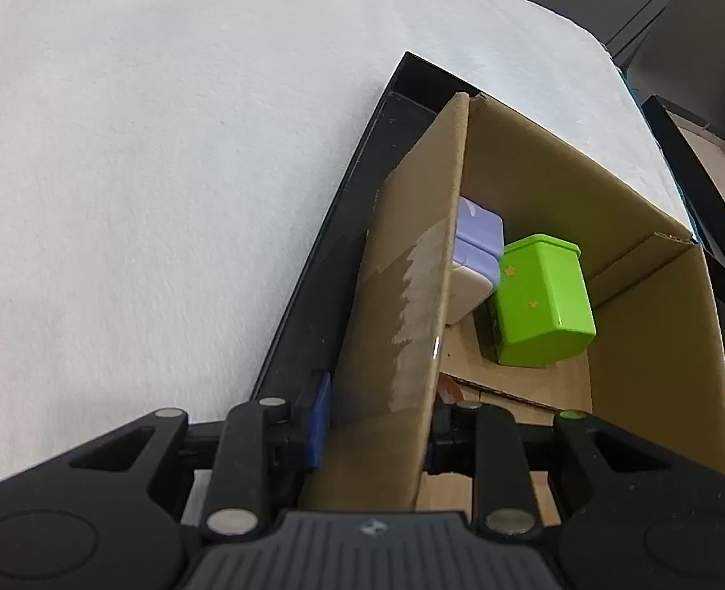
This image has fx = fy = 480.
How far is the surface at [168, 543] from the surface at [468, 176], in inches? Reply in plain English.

The segment joining the surface at [168, 543] and the surface at [468, 176] has a length of 7.5in.

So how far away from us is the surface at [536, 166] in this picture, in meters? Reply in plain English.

Looking through the camera, the surface at [536, 166] is about 0.191m away.

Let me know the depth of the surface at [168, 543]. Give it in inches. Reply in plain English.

From the lens, the surface at [168, 543] is about 2.1in away.

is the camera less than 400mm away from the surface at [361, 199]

Yes.

